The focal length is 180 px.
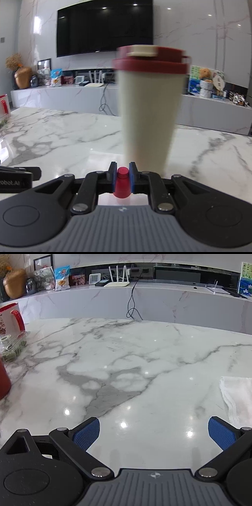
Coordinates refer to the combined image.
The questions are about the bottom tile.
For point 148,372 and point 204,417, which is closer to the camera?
point 204,417

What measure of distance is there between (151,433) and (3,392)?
0.754ft

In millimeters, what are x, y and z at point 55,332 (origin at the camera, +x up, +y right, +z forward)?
(111, -172, 409)

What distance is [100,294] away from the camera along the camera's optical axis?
50.78 inches

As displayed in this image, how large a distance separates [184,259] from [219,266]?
280 millimetres

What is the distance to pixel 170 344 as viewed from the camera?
320mm

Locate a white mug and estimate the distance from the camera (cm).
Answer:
[7,320], 35.8 cm

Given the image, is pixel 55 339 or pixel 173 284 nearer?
pixel 55 339

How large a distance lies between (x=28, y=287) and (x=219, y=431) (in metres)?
2.125

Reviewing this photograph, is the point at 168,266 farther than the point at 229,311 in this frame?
Yes

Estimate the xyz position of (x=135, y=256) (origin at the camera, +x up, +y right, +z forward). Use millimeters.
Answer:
(999, 40, 1241)

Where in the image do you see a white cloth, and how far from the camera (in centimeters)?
[244, 400], 18.8 centimeters

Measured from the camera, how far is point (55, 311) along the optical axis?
1.504 metres

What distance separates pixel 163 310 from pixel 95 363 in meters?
1.098

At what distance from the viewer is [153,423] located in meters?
0.190

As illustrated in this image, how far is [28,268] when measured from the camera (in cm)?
156.9

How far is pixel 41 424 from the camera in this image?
19.8cm

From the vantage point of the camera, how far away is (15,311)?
1.166 ft

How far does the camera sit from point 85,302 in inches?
53.66
